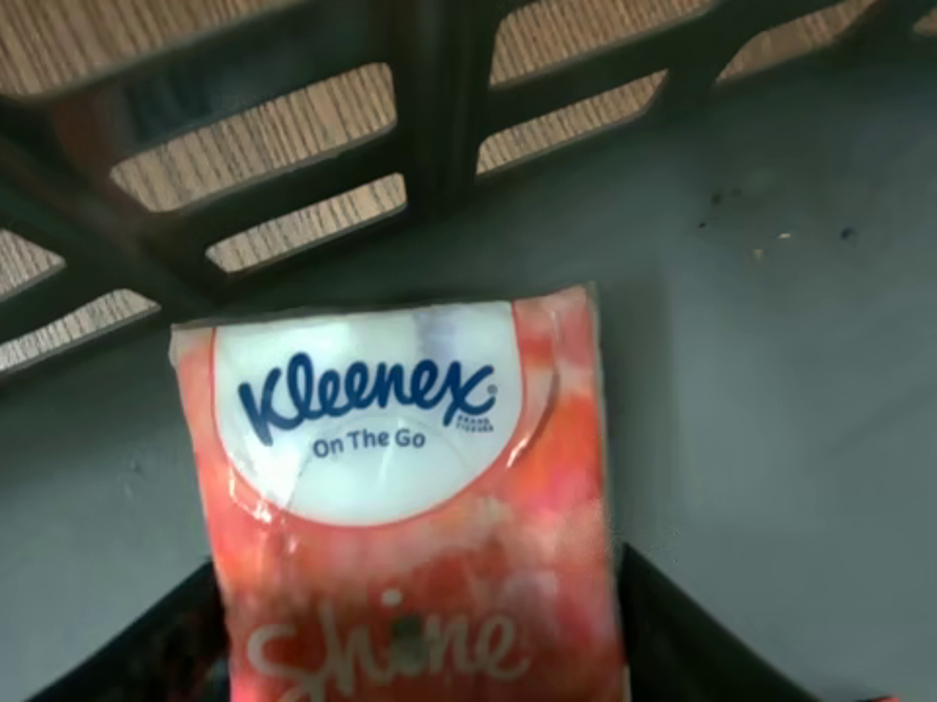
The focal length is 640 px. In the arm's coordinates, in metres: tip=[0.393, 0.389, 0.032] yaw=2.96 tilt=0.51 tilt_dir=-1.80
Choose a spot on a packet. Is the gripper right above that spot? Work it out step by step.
Packet: pixel (397, 428)
Going straight down, the gripper lands at: (424, 576)
Offset right in the image ≈ -0.003 m
Offset up in the image ≈ 0.024 m
Image right, in the arm's axes = (cos(yaw), sin(yaw)) = (cos(2.96), sin(2.96)) = (-0.984, 0.181)
Image up, in the arm's axes = (-sin(yaw), cos(yaw)) = (-0.181, -0.984)
Move = offset right × image right + offset up × image up = -0.003 × (-0.984, 0.181) + 0.024 × (-0.181, -0.984) = (-0.001, -0.024) m
New position = tip + move = (0.393, 0.389) + (-0.001, -0.024) = (0.392, 0.365) m
Distance to move = √((-0.001)² + (-0.024)²) = 0.024 m
Lined up (within 0.02 m)? 0.024 ≥ 0.02, so no
